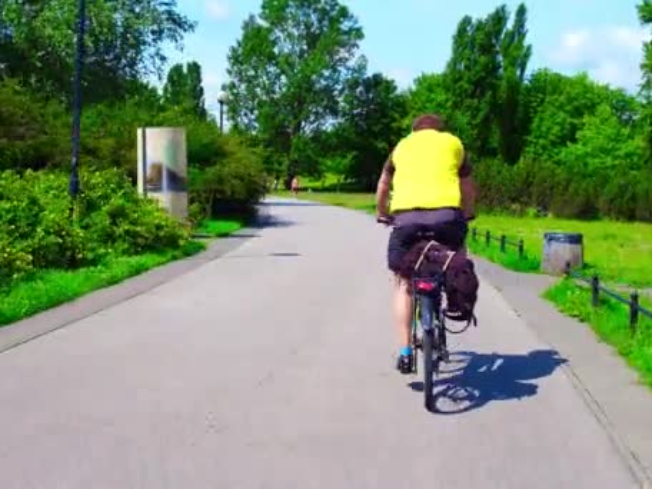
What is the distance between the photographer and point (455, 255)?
6626 millimetres

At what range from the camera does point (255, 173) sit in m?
35.4

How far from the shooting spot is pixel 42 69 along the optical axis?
51598 mm

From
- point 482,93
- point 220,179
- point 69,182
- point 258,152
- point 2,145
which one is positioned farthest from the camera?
point 482,93

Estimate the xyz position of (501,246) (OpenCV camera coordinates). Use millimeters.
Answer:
(4127, 51, 22759)

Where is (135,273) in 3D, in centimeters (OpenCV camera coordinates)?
(-329, 51, 1662)

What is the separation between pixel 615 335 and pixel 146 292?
6.86m

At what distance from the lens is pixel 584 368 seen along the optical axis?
27.1 feet

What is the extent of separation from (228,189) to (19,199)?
53.3ft

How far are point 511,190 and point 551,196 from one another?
7.15 feet

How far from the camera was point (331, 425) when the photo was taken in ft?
19.9

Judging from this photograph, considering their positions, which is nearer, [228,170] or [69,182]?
[69,182]

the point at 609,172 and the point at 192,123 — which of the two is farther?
the point at 609,172

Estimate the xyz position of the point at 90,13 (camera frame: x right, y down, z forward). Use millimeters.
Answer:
(-11937, -11719, 48899)

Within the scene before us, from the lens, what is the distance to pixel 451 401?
22.3ft

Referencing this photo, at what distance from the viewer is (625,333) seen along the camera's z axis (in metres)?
9.80

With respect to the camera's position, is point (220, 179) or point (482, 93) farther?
point (482, 93)

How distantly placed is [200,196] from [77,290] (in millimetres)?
20069

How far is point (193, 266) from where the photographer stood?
60.3 ft

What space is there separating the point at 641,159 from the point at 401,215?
64842 mm

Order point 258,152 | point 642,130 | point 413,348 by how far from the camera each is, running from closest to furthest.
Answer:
point 413,348, point 258,152, point 642,130

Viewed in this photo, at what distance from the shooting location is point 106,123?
3324cm

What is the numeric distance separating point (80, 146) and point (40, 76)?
23605 mm
